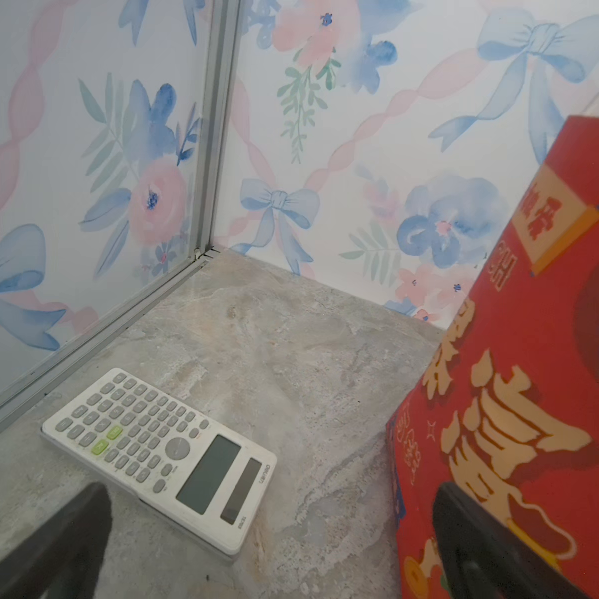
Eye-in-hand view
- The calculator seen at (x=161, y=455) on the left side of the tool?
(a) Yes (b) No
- a
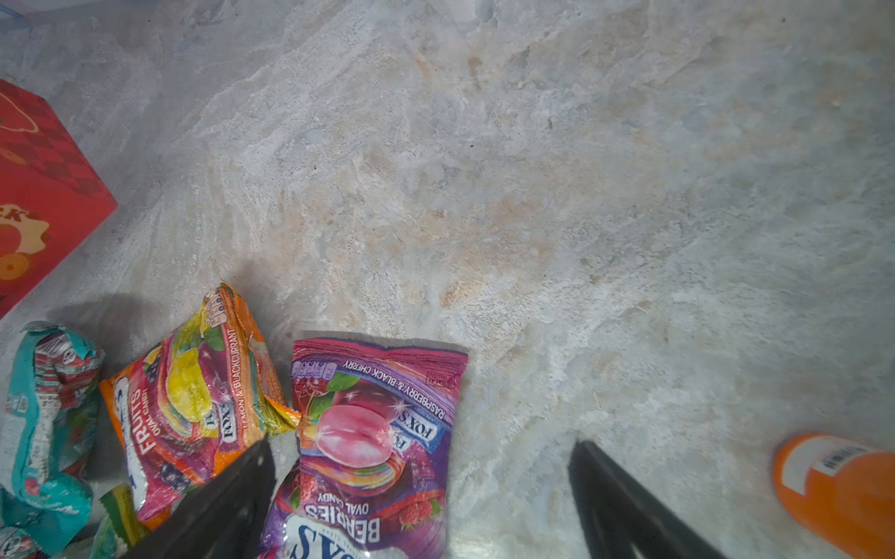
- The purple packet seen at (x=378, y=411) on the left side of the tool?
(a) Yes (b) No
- a
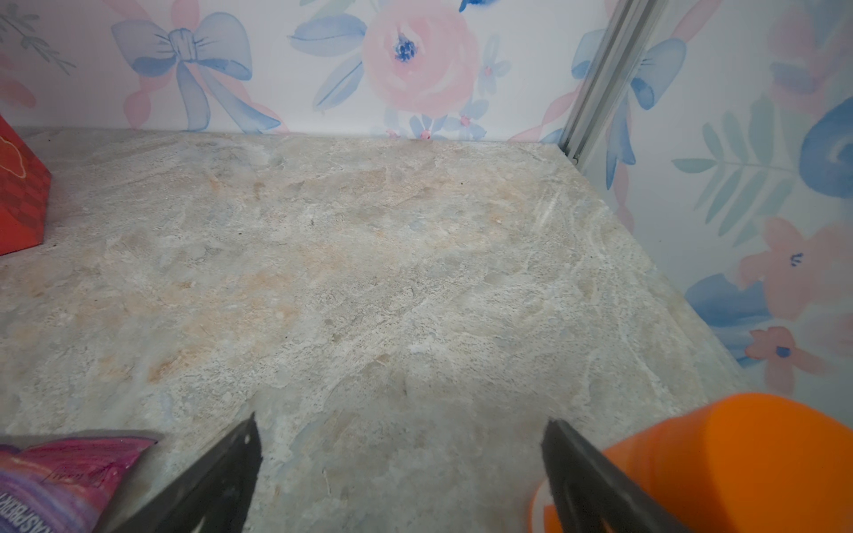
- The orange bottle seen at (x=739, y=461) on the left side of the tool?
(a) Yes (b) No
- b
